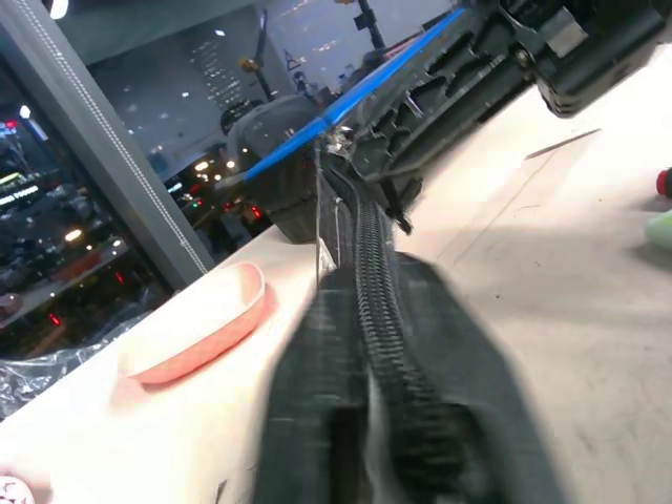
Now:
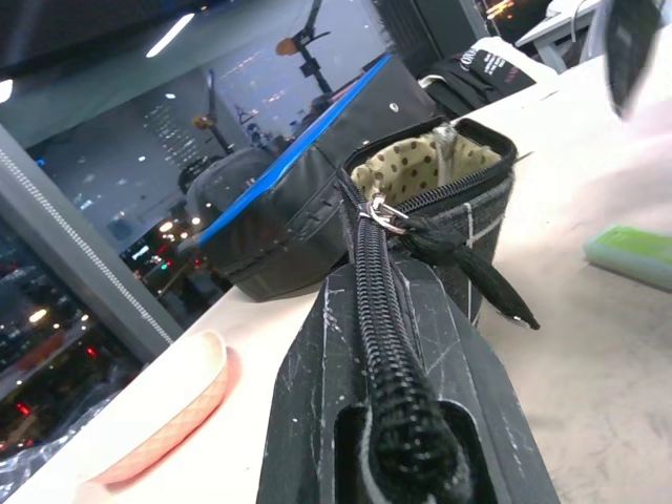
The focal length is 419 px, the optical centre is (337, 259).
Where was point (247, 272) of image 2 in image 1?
[289, 212]
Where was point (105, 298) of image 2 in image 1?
[144, 223]
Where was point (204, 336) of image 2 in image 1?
[241, 267]
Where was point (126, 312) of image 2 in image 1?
[162, 239]
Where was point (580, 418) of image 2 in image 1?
[617, 377]
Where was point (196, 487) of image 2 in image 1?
[229, 397]
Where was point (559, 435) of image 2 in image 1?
[593, 389]
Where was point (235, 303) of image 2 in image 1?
[272, 243]
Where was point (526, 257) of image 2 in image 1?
[578, 230]
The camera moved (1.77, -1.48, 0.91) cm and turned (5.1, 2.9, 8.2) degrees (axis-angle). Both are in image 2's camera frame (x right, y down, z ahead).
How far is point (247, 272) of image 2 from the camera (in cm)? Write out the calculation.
Same point in image 1: (289, 212)
Lens distortion: small
Corrected for the turn = (289, 212) rotated by (-5.1, -2.9, -8.2) degrees = (264, 258)
Shift in x = 264 - 247 = 17 px
Pixels from centre = 264 - 337 = -73 px
Depth = (focal length * move right - pixels from centre * move ahead) / shift = (419 * 1.77 - (-73) * 0.91) / 17 = (741.63 - (-66.43)) / 17 = 808.06 / 17 = 47.5 cm
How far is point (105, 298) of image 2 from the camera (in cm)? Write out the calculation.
Same point in image 1: (144, 223)
Lens distortion: small
Corrected for the turn = (144, 223) rotated by (-5.1, -2.9, -8.2) degrees = (117, 290)
Shift in x = 117 - 105 = 12 px
Pixels from centre = 117 - 337 = -220 px
Depth = (focal length * move right - pixels from centre * move ahead) / shift = (419 * 1.77 - (-220) * 0.91) / 12 = (741.63 - (-200.2)) / 12 = 941.83 / 12 = 78.5 cm
